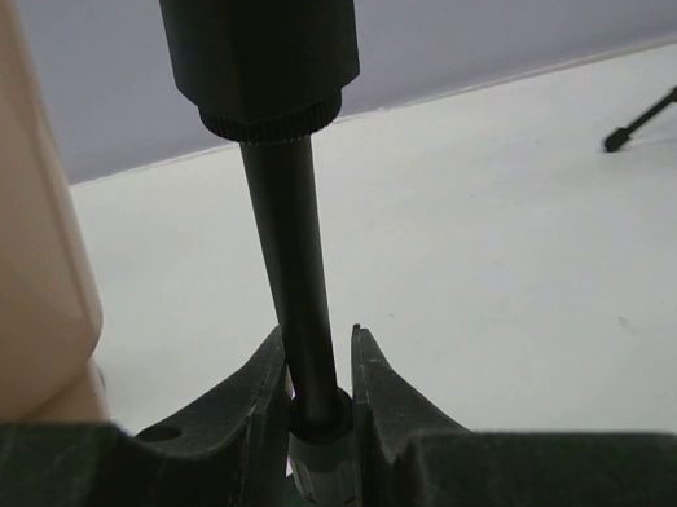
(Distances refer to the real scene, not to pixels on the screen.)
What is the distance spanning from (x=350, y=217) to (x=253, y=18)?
0.379 metres

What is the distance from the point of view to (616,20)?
1.961ft

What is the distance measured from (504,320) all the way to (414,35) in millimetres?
354

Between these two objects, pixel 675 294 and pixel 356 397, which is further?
pixel 675 294

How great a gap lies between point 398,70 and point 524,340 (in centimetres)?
36.4

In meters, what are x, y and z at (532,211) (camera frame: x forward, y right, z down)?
(0.419, 0.161, -0.035)

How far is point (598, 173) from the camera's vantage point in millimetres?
443

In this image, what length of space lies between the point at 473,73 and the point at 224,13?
58.2 centimetres

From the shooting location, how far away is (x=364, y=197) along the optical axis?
1.541ft

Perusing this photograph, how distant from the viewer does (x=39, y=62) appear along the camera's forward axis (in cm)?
48.7

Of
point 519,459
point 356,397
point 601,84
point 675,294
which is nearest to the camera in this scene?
point 519,459

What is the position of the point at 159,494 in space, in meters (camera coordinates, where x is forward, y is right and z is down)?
(0.031, -0.011, 0.015)

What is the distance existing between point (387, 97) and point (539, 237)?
0.277m

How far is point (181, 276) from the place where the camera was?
0.426 m

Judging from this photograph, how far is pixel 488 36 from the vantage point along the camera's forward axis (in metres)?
0.574

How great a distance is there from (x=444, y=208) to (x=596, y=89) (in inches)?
10.25

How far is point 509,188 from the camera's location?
0.447 m

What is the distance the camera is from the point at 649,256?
36.3cm

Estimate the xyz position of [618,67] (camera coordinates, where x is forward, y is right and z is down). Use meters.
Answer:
(0.582, 0.321, -0.213)

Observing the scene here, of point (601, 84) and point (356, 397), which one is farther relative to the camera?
point (601, 84)

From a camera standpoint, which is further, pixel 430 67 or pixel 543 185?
pixel 430 67

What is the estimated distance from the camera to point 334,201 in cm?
47.1

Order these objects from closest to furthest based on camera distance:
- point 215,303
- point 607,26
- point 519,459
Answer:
point 519,459, point 215,303, point 607,26
